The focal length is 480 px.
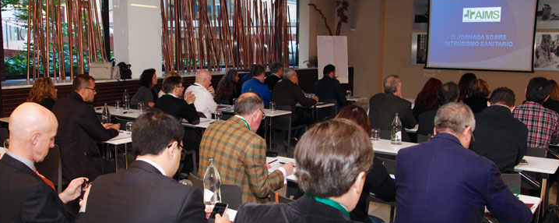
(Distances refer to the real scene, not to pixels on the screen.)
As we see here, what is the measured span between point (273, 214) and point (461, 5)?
436 inches

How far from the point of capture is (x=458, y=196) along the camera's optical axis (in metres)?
2.39

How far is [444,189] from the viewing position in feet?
7.85

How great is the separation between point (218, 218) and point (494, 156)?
2.56 metres

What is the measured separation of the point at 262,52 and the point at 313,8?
6.19ft

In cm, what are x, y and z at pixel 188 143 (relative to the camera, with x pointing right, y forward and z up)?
(-108, 571, -38)

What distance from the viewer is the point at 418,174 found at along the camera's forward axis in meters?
2.48

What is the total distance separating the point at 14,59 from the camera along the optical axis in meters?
7.35

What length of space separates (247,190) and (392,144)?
198 cm

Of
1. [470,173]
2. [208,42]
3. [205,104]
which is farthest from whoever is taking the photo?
[208,42]

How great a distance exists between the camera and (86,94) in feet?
16.0

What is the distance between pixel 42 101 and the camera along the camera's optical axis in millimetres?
5221

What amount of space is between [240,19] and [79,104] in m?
6.50

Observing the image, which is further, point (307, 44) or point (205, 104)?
point (307, 44)

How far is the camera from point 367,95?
12901mm

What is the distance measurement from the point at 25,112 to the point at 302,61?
10.3 metres

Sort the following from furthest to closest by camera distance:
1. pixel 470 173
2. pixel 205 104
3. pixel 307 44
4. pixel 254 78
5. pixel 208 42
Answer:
pixel 307 44
pixel 208 42
pixel 254 78
pixel 205 104
pixel 470 173

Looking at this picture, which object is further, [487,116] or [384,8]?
[384,8]

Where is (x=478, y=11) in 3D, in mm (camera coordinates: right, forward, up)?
(4444, 11083, 2237)

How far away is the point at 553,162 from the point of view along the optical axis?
410 cm

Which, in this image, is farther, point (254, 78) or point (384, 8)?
point (384, 8)

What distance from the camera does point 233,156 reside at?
10.2 feet

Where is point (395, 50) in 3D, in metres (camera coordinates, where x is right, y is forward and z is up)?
(2.97, 12.62, 1.57)
